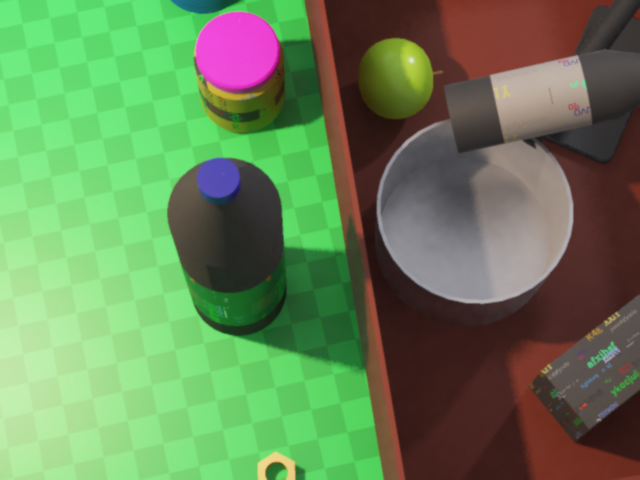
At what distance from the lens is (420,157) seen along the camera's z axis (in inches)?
51.10

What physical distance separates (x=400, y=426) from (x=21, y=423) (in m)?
0.34

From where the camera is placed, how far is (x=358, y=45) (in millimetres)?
1367

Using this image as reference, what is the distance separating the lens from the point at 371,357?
118.3 centimetres

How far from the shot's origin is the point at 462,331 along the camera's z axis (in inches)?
50.62

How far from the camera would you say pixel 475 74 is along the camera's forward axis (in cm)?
135.9

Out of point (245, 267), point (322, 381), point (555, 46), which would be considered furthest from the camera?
point (555, 46)

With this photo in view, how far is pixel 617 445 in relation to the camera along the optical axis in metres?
1.26

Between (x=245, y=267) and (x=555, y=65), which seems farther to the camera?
(x=555, y=65)

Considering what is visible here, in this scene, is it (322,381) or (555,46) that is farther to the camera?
(555,46)

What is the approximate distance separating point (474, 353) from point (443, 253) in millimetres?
97

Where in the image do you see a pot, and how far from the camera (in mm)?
(477, 215), 1314 mm

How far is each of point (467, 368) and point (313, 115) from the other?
0.928 feet

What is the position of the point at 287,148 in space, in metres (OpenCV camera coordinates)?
(-0.031, -0.087, 1.339)

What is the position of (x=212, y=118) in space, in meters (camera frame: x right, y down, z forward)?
(-0.101, -0.115, 1.331)

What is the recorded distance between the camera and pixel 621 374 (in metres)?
1.20

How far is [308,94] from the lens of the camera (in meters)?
1.35

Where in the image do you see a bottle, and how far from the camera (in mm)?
[230,244], 1047 mm

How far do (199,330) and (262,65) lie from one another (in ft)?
0.81
